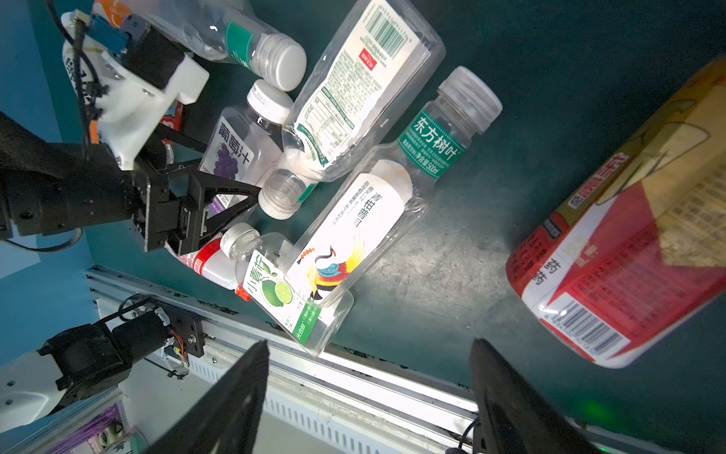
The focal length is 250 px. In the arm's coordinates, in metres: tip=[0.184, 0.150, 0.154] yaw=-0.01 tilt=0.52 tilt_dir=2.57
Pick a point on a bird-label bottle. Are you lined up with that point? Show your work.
Bird-label bottle: at (353, 236)
Where the gripper would land: (435, 238)
Error right in the picture ~ -0.046 m
Error up in the picture ~ 0.014 m
Picture right, in the arm's axes = (cos(yaw), sin(yaw)) = (cos(-0.01), sin(-0.01)) = (1.000, -0.010)
Picture up, in the arm's axes = (-sin(yaw), cos(yaw)) = (0.010, 1.000)
Move = error right * picture right + error up * picture up = -0.046 * (1.000, -0.010) + 0.014 * (0.010, 1.000) = (-0.046, 0.014) m
New position = tip + move = (0.184, 0.150) + (-0.046, 0.014) = (0.138, 0.164) m
Distance to move = sqrt((-0.046)**2 + 0.014**2) = 0.048 m
Lined up (within 0.02 m)? 0.048 >= 0.02, so no
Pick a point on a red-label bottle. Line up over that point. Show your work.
Red-label bottle: at (628, 236)
Where the gripper would land: (435, 238)
Error right in the picture ~ 0.099 m
Error up in the picture ~ 0.032 m
Picture right, in the arm's axes = (cos(yaw), sin(yaw)) = (cos(-0.01), sin(-0.01)) = (1.000, -0.010)
Picture up, in the arm's axes = (-sin(yaw), cos(yaw)) = (0.010, 1.000)
Move = error right * picture right + error up * picture up = 0.099 * (1.000, -0.010) + 0.032 * (0.010, 1.000) = (0.099, 0.031) m
New position = tip + move = (0.184, 0.150) + (0.099, 0.031) = (0.283, 0.181) m
Distance to move = sqrt(0.099**2 + 0.031**2) = 0.104 m
Lined up before the move (within 0.02 m)? 0.104 >= 0.02, so no
